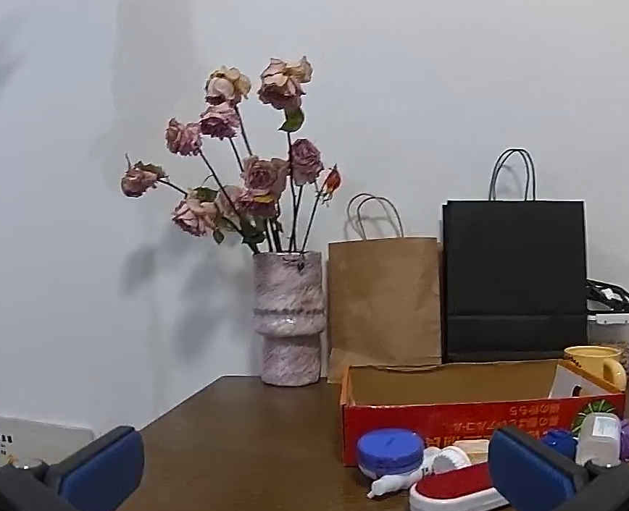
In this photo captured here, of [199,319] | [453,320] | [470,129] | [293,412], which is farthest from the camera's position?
[199,319]

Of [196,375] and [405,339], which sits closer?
[405,339]

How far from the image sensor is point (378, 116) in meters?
1.028

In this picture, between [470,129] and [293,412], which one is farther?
[470,129]

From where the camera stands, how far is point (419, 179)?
1014mm

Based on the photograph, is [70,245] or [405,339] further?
[70,245]

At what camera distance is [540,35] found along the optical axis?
0.971 m

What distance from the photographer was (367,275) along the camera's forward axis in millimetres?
978

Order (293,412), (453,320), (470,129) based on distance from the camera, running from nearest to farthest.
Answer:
(293,412), (453,320), (470,129)

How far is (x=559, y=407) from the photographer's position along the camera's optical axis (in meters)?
0.527

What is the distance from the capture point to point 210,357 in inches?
42.78

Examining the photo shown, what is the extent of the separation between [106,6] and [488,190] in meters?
0.971

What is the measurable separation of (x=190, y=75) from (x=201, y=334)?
1.810ft

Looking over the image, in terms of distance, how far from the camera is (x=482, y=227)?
89.5cm

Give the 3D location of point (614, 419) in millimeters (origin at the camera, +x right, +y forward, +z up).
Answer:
(297, 456, -157)

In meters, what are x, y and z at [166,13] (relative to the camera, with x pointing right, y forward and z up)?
(-0.334, 1.109, 0.554)

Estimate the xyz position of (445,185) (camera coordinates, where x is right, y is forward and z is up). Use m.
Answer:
(0.248, 1.005, 0.135)

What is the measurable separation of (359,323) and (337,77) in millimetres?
486

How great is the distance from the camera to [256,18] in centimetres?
107.3

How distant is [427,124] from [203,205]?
456 millimetres

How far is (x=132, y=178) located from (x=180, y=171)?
0.589ft

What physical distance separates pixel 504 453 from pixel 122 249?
1.102 metres

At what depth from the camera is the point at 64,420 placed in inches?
45.31
